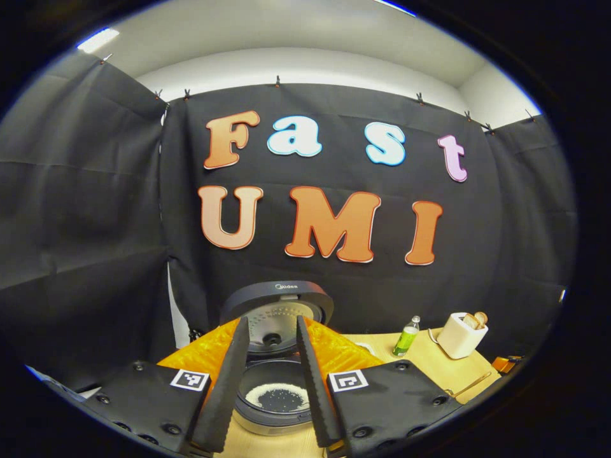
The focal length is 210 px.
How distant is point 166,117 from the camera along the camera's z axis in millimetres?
827

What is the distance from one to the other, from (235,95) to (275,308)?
1.147m

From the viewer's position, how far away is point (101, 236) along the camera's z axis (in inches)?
19.09

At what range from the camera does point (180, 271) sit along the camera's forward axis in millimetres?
954

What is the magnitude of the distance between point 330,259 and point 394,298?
0.379 meters

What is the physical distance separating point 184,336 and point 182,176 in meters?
1.100

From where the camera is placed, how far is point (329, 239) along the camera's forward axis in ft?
2.743

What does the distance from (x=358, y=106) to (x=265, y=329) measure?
3.470ft

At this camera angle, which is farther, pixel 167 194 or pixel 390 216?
pixel 167 194

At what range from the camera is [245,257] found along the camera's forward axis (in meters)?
0.888

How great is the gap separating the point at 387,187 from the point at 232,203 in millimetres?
690

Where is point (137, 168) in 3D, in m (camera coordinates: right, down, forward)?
(-0.790, -0.344, 0.691)

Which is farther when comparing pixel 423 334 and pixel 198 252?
pixel 198 252

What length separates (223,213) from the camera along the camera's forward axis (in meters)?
0.887

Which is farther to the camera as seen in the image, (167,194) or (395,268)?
(167,194)

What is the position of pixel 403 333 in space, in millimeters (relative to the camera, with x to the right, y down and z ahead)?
(383, 424, 596)

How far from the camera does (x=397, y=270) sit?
2.687 ft

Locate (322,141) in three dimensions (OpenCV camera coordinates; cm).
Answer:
(8.7, -43.2, 81.8)

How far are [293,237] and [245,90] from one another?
0.934 meters

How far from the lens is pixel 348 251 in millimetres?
833

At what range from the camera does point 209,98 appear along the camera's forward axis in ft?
2.762
